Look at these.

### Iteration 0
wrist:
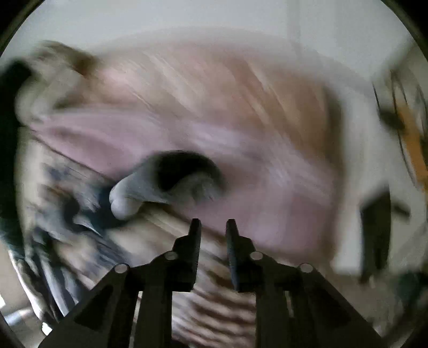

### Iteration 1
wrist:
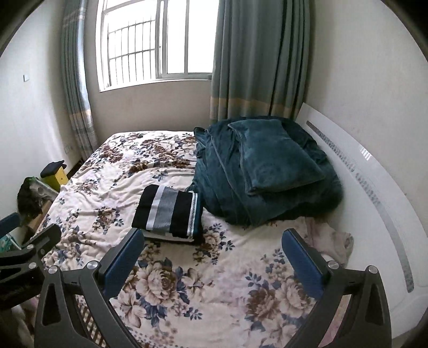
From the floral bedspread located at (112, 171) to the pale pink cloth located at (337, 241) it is 1427 mm.
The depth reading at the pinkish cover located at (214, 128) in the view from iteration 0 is 196 mm.
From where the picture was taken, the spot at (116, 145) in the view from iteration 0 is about 205 mm away.
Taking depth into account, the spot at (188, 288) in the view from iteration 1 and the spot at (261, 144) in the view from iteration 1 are 804 mm apart.
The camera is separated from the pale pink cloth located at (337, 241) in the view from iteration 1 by 626 mm.
